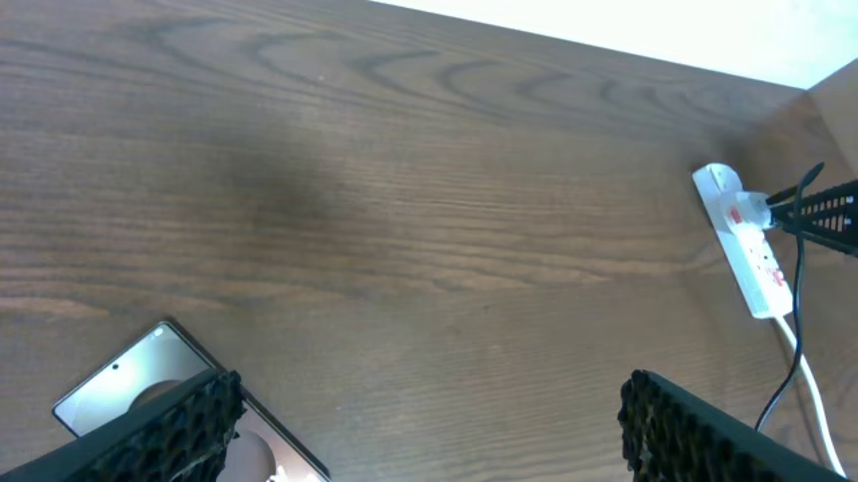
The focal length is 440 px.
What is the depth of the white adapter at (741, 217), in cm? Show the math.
Real span ≈ 20.3 cm
Opposite edges: (720, 164), (782, 315)
Span in the image = √((782 - 720)² + (315 - 164)²) = 163 px
Depth = focal length × real span / span in the image = 440 × 20.3 / 163 = 54.8 cm
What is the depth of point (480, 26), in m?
0.555
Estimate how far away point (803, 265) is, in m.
0.611
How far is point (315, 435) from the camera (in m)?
0.309
